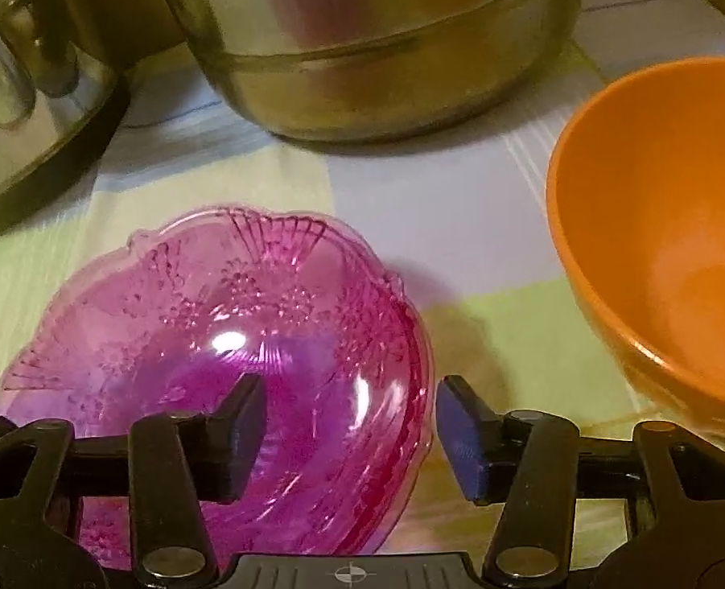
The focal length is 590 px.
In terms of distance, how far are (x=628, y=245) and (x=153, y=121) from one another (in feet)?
1.174

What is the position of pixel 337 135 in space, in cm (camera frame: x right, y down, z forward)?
(-1.4, -8.7, 32.1)

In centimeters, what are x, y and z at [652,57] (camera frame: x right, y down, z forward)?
(18.6, -14.5, 32.5)

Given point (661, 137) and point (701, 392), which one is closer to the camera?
point (701, 392)

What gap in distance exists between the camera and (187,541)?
0.062 metres

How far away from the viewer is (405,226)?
0.964ft

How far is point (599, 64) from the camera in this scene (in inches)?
13.11

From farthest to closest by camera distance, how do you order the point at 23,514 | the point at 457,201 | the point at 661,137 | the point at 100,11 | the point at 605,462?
the point at 100,11, the point at 457,201, the point at 661,137, the point at 605,462, the point at 23,514

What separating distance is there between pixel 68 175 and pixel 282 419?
0.931ft

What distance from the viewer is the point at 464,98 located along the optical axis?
297mm

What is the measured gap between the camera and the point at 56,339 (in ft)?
0.816

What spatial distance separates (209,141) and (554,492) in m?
0.366

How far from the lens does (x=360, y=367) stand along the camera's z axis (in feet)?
0.710

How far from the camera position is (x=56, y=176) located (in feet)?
1.290

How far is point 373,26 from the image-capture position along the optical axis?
258mm

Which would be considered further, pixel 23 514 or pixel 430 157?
pixel 430 157

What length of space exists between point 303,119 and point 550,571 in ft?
0.946

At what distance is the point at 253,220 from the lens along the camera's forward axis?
25.7cm

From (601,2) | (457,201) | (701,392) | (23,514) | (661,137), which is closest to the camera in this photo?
(23,514)

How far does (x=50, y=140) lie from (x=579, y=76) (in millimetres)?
363

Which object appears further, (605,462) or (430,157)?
(430,157)

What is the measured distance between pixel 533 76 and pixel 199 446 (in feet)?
0.962

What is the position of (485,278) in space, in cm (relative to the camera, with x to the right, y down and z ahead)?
(5.5, -0.7, 26.2)
